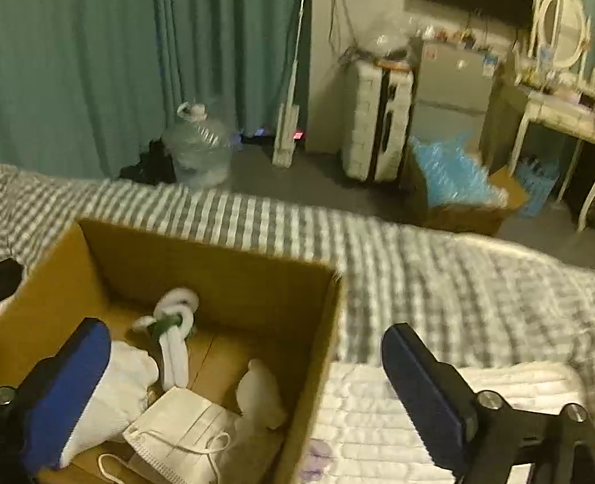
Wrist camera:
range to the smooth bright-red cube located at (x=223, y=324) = Smooth bright-red cube not found
point (x=170, y=130) depth (from camera) = 145.6 cm
pixel of the white face mask = (x=191, y=447)
